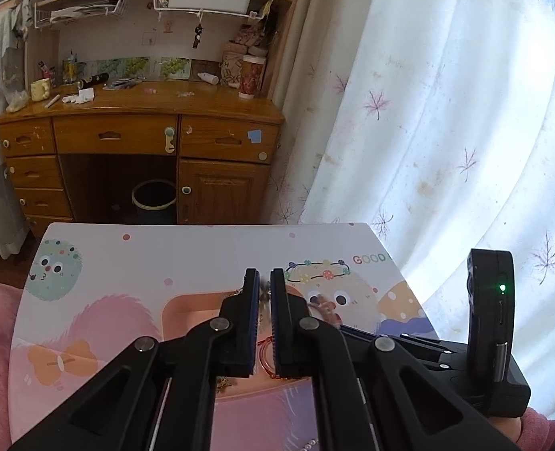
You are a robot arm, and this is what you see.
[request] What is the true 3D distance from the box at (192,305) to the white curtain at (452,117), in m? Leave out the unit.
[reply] 0.476
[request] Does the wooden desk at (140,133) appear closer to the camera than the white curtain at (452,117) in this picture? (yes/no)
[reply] no
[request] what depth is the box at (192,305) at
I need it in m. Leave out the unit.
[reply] 0.287
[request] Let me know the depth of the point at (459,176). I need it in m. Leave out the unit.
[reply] 0.322
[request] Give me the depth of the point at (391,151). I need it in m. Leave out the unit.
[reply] 0.476
